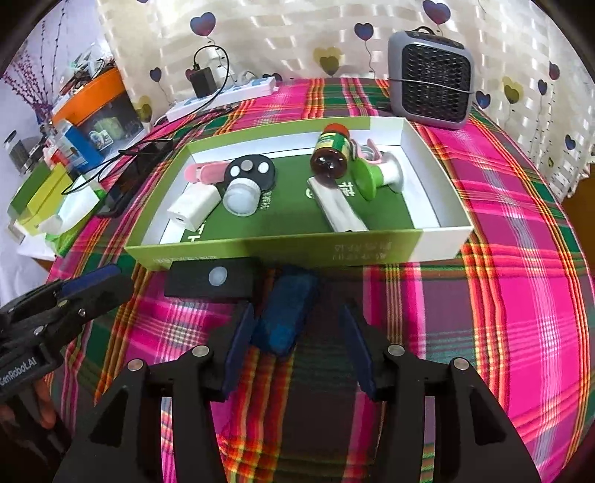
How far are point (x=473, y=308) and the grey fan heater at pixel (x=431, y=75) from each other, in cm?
They're about 25.8 cm apart.
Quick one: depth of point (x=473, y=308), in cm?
Close to 11.0 cm.
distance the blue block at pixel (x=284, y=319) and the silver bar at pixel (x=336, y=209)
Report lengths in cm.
Roughly 8.3 cm in a straight line.
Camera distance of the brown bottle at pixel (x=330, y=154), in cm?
About 16.7 cm from the camera.
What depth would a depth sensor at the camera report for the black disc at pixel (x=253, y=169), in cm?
It's 18.5 cm away.
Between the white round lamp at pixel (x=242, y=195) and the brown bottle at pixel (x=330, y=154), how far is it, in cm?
My estimate is 7.5 cm.
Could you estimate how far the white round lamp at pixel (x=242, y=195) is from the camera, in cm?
About 16.2 cm from the camera.
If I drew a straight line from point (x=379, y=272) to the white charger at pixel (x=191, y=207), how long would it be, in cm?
I get 14.8 cm.
